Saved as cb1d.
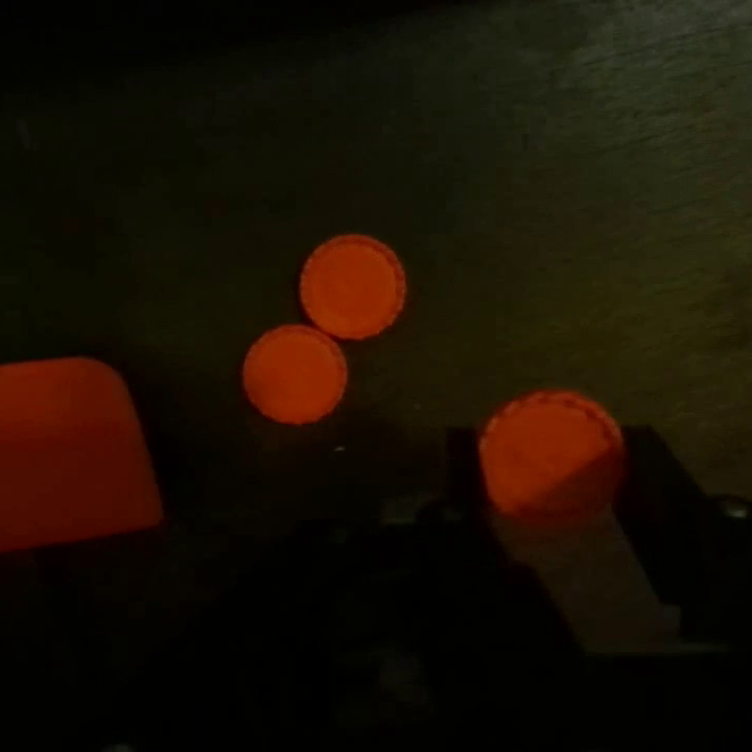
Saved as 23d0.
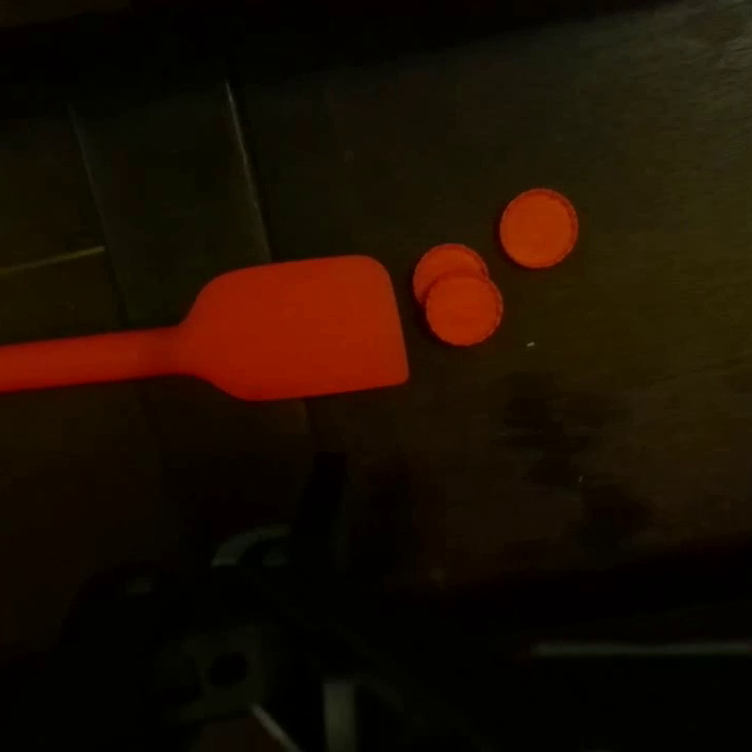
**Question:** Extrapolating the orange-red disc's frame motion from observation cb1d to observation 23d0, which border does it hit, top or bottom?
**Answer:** top

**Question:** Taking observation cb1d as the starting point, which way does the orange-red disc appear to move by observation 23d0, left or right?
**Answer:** right

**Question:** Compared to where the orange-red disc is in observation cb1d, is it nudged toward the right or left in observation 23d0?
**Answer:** right

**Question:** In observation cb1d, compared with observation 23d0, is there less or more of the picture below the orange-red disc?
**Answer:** less

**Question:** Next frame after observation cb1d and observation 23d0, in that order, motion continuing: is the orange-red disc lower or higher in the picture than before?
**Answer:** higher

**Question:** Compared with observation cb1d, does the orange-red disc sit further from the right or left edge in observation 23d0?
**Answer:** left

